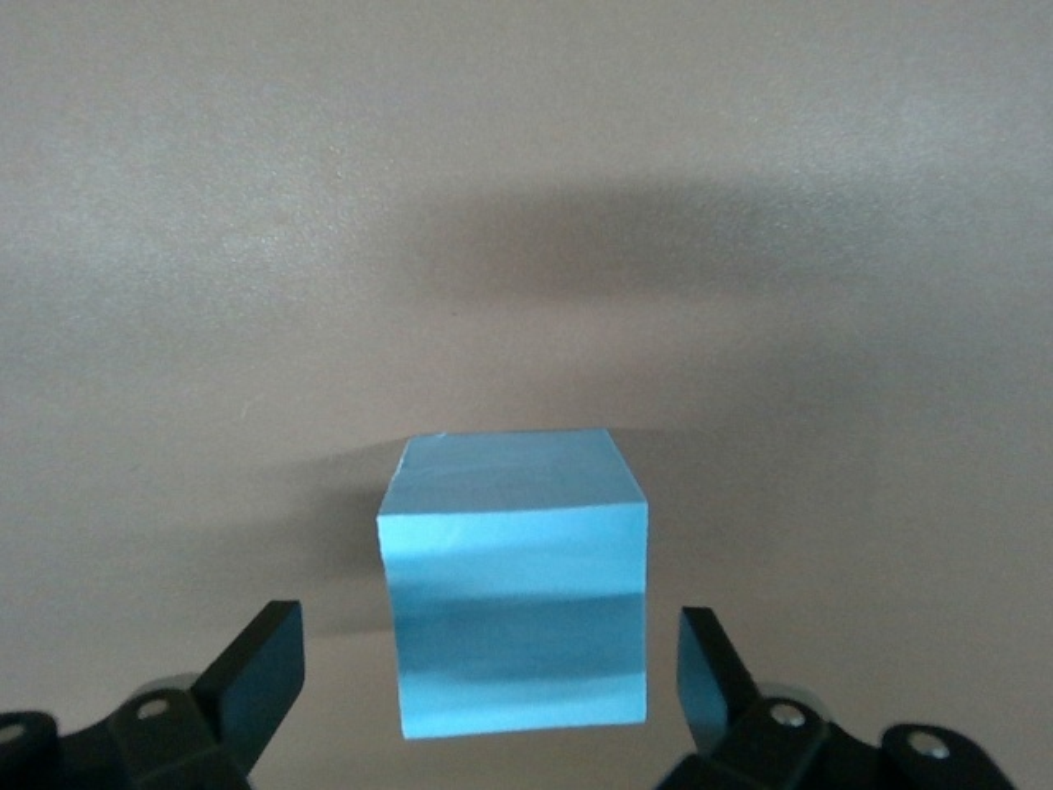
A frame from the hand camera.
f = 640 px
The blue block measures 2.3 inches across.
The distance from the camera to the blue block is 5.5 inches.
